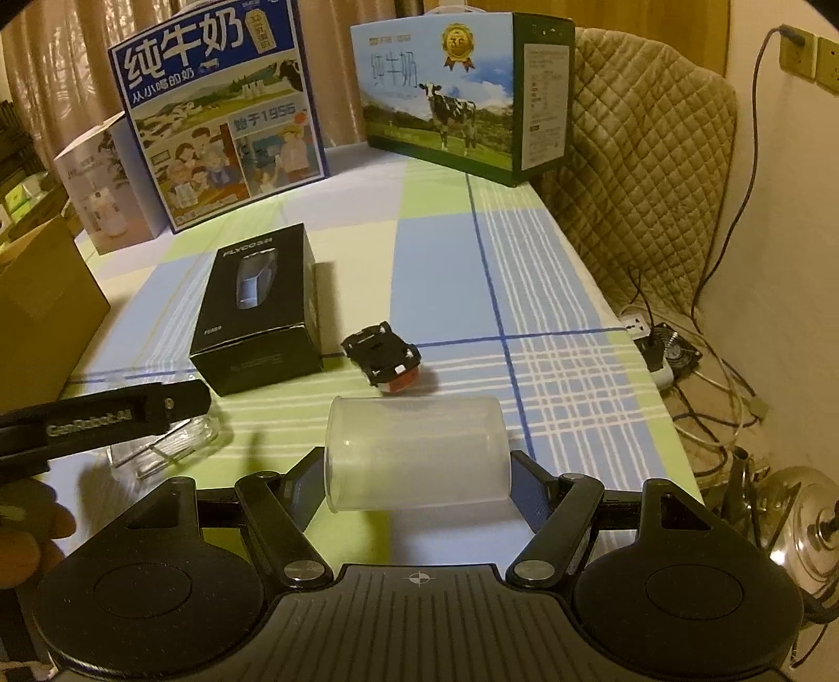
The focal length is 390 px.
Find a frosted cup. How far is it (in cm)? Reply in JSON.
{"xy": [394, 453], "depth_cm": 13.1}
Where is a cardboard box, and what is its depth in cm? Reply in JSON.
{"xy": [257, 334], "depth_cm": 21.6}
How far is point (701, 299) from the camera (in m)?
0.668
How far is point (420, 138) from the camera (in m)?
0.449
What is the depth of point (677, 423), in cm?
53.3
